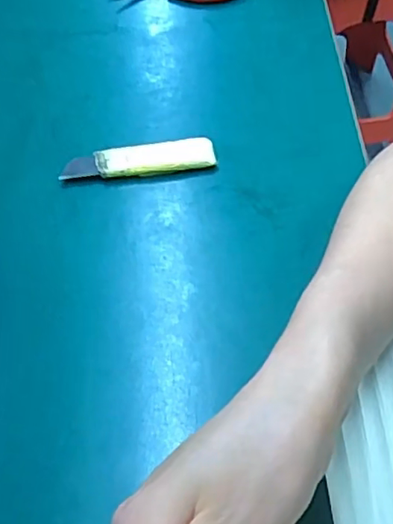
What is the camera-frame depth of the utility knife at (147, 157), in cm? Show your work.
Edge pixels: (62, 171), (214, 152)
Real span parallel to the image plane ~ 10.8 cm
Apparent span = sqrt((214 - 62)**2 + (171 - 152)**2) = 153 px
Focal length ~ 580 px
Distance = focal length * real span / apparent span = 580 * 10.8 / 153 = 40.9 cm
